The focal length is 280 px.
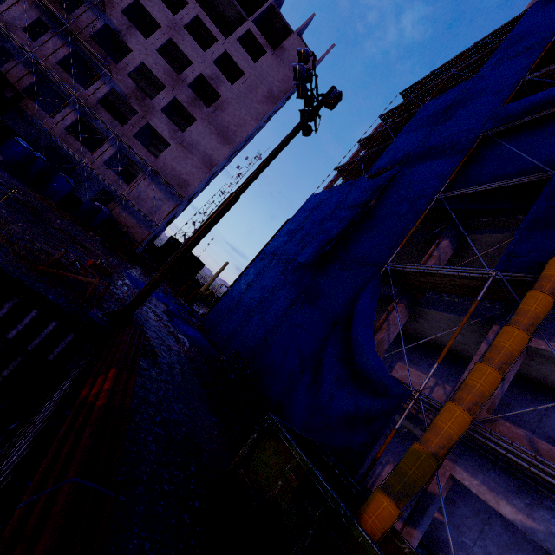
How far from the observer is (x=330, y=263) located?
578 inches

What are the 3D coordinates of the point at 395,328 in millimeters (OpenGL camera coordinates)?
(4853, -2095, -11461)

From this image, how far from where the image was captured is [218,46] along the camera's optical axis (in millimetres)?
30156

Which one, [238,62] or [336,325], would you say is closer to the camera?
[336,325]

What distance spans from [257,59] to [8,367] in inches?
1606

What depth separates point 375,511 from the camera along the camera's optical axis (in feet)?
14.4

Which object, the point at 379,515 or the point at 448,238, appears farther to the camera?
the point at 448,238

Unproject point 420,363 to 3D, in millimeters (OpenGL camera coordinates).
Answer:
(7133, -4314, -13875)

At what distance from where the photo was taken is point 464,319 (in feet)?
24.0

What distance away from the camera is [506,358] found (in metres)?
5.21

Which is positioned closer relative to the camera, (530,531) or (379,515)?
(379,515)

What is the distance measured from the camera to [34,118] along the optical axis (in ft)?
77.2

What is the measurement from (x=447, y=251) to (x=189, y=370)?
468 inches

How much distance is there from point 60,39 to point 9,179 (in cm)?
1674

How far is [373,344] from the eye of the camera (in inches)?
335

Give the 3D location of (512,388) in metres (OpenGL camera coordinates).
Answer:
(8.94, -4.20, -10.54)

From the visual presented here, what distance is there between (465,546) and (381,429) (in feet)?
19.9

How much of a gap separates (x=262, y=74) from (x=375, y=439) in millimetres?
37710

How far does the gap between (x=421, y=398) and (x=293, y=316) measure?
7.52m

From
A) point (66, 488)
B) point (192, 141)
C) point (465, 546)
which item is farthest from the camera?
point (192, 141)

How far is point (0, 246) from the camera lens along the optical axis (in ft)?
25.8

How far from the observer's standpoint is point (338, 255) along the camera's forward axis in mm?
14633

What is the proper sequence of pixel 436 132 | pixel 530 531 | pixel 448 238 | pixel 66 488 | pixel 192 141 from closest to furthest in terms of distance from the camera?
pixel 66 488 → pixel 530 531 → pixel 448 238 → pixel 436 132 → pixel 192 141
